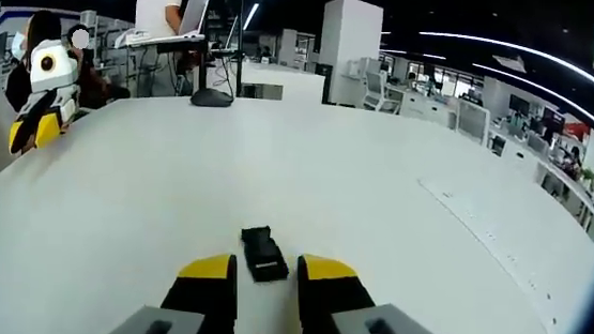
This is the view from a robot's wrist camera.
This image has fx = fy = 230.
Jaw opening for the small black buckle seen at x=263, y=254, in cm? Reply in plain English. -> To fit around the small black buckle seen at x=263, y=254, the fingers should spread 2.0 cm.
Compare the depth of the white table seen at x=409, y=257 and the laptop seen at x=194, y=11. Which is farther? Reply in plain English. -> Measured from the camera, the farther of the white table seen at x=409, y=257 and the laptop seen at x=194, y=11 is the laptop.
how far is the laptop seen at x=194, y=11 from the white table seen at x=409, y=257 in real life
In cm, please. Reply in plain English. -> The straight-line distance between the white table seen at x=409, y=257 and the laptop seen at x=194, y=11 is 98.9 cm.
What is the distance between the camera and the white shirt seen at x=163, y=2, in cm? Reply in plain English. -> In this image, the depth of the white shirt seen at x=163, y=2 is roughly 86.5 cm.
